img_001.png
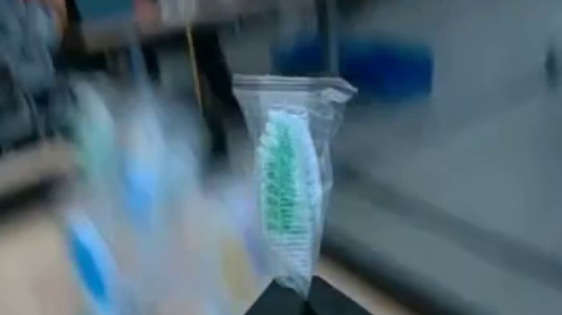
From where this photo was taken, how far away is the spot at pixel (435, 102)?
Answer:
approx. 2.91 m
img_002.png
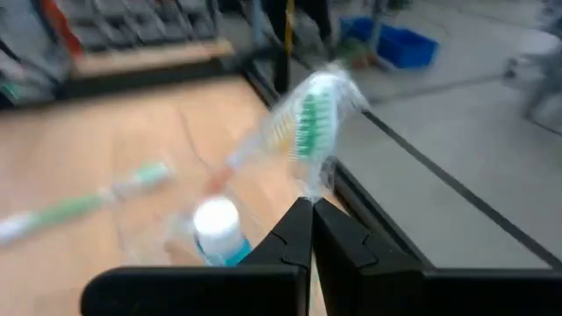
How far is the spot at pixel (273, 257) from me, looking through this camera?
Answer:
approx. 0.06 m
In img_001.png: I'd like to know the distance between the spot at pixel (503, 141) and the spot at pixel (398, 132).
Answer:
approx. 0.48 m
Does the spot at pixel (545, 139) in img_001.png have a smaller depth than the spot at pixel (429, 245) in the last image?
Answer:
no
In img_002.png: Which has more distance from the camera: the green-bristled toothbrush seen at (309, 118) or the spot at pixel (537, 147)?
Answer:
the spot at pixel (537, 147)
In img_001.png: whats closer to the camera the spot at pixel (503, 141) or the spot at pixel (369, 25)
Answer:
the spot at pixel (503, 141)
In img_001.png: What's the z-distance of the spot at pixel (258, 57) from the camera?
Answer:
approx. 3.56 m
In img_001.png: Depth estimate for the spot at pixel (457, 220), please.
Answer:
approx. 1.89 m
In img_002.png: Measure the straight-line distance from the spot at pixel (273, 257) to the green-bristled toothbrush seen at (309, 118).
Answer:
approx. 0.06 m
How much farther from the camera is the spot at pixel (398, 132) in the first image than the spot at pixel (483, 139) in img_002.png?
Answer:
0.86 m
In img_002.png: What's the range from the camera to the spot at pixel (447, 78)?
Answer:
approx. 2.44 m
